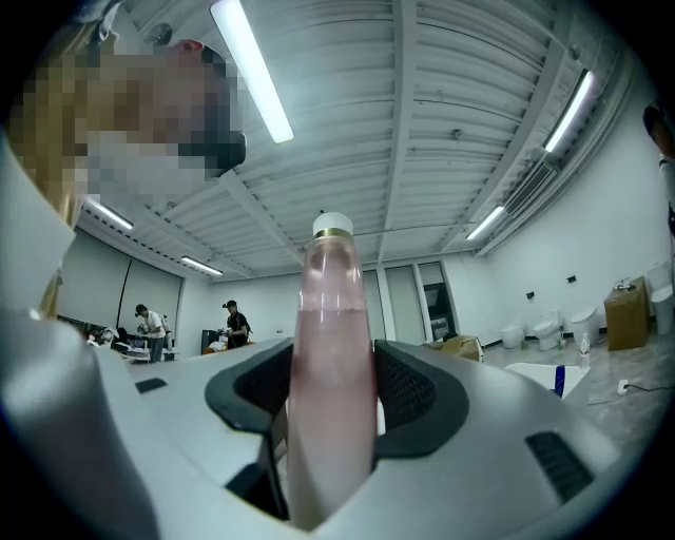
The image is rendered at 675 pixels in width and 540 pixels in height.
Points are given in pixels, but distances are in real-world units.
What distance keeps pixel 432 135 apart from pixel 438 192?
3.315 ft

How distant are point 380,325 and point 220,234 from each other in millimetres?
4112

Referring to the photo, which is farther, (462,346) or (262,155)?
(462,346)

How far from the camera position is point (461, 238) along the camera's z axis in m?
3.428

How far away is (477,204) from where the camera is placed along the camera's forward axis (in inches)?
83.90

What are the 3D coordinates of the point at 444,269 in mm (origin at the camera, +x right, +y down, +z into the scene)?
(2895, 109, 3848)

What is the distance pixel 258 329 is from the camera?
13.337 feet

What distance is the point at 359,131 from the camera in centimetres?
131.5

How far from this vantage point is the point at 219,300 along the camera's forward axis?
4.608 meters

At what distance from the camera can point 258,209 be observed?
2095mm

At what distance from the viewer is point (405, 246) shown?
376.7 centimetres

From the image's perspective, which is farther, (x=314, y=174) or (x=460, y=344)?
(x=460, y=344)

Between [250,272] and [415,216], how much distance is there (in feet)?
15.082

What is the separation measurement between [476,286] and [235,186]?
5499mm

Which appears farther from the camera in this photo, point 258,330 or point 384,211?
point 258,330

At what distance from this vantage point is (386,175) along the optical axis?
1.858 m

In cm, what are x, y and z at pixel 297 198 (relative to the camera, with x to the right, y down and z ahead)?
(-57.1, -95.4, 213.7)
